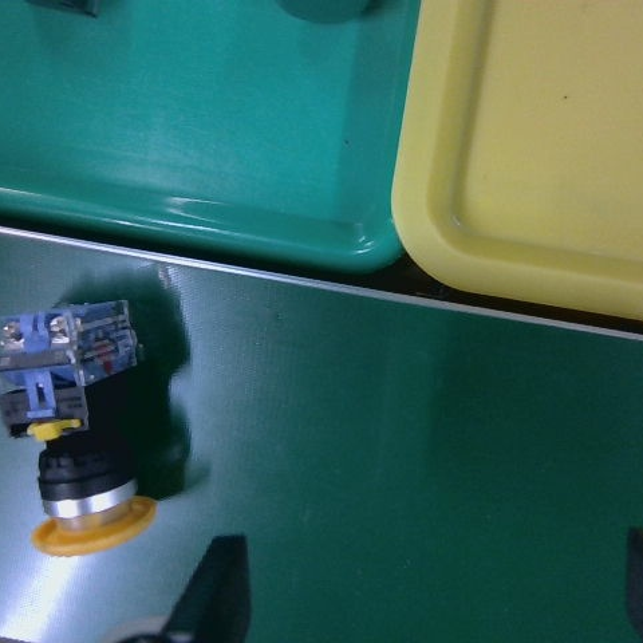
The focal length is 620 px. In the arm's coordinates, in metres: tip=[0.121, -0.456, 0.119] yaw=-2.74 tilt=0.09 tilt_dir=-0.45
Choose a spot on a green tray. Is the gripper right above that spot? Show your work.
Green tray: at (231, 127)
Where the gripper would land: (431, 481)
Gap right in the picture ≈ -0.084 m
Gap up in the picture ≈ 0.140 m
Picture right, in the arm's axes = (cos(yaw), sin(yaw)) = (cos(-2.74), sin(-2.74)) = (-0.920, -0.391)
Picture up, in the arm's axes = (-sin(yaw), cos(yaw)) = (0.391, -0.920)
Move = gap right × picture right + gap up × picture up = -0.084 × (-0.920, -0.391) + 0.140 × (0.391, -0.920) = (0.132, -0.096) m
Target = tip + move = (0.121, -0.456) + (0.132, -0.096) = (0.253, -0.552) m
Distance to move = √(0.132² + (-0.096)²) = 0.163 m
Lined up (within 0.02 m)? 0.163 ≥ 0.02, so no
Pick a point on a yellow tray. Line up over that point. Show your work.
Yellow tray: at (606, 154)
Where the gripper would land: (431, 481)
Gap right in the picture ≈ 0.077 m
Gap up in the picture ≈ 0.122 m
Picture right, in the arm's axes = (cos(yaw), sin(yaw)) = (cos(-2.74), sin(-2.74)) = (-0.920, -0.391)
Picture up, in the arm's axes = (-sin(yaw), cos(yaw)) = (0.391, -0.920)
Move = gap right × picture right + gap up × picture up = 0.077 × (-0.920, -0.391) + 0.122 × (0.391, -0.920) = (-0.023, -0.142) m
Target = tip + move = (0.121, -0.456) + (-0.023, -0.142) = (0.098, -0.598) m
Distance to move = √((-0.023)² + (-0.142)²) = 0.144 m
Lined up before the move (within 0.02 m)? 0.144 ≥ 0.02, so no
